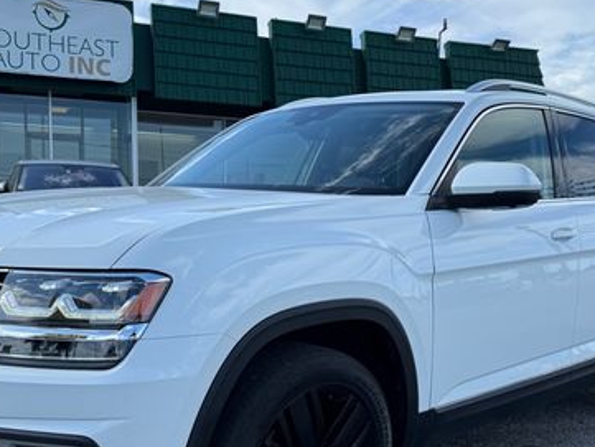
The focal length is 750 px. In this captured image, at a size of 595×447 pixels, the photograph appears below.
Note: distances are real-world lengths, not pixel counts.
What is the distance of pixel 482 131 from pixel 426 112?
262 mm

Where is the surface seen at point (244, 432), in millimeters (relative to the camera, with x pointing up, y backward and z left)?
(-628, -2210, 158)

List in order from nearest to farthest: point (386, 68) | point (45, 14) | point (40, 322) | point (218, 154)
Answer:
point (40, 322) → point (218, 154) → point (45, 14) → point (386, 68)

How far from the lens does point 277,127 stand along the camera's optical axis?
3908 mm

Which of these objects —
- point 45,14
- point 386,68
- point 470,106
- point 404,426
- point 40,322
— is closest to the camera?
point 40,322

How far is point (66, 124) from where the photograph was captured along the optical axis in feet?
58.2

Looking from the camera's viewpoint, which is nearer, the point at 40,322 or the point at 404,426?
the point at 40,322

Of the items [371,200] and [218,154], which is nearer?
[371,200]

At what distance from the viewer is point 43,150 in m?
17.6

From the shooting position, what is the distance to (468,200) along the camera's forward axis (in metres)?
2.90

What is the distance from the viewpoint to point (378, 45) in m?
19.5

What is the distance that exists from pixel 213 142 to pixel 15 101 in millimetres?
14500

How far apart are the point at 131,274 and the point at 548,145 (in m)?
2.50

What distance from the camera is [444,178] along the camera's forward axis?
9.89 ft

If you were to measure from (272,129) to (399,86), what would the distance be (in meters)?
16.3

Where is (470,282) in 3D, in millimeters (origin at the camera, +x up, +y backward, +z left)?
(-239, -2980, -696)

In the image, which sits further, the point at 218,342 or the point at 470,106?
the point at 470,106

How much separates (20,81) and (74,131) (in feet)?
5.46

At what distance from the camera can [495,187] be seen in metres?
2.84

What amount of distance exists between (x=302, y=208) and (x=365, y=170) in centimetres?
65

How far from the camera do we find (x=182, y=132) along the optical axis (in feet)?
63.6

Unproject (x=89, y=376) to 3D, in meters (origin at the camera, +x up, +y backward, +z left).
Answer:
(-0.41, -1.99, 0.55)

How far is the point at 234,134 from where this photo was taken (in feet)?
13.6
